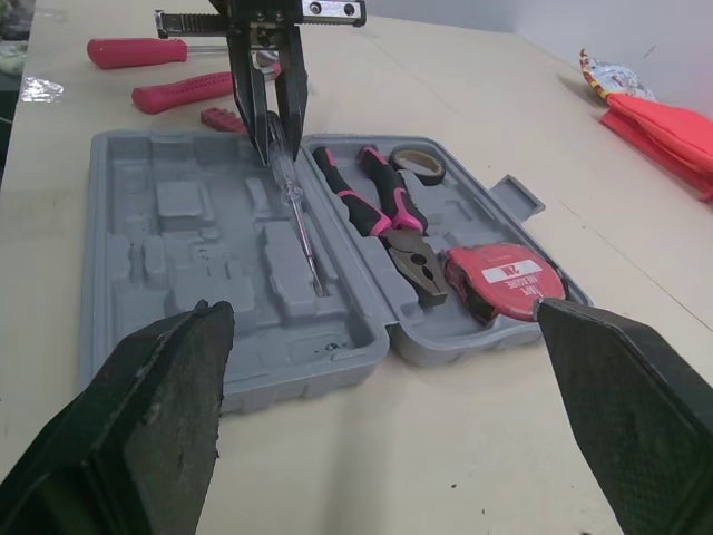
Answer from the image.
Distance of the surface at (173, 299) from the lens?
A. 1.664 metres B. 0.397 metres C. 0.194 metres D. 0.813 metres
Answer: C
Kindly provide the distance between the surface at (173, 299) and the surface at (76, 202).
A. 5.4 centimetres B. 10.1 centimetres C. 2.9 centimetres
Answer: B
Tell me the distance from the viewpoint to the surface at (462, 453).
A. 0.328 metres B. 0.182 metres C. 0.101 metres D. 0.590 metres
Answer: B
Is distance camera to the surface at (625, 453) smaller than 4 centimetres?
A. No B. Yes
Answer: A
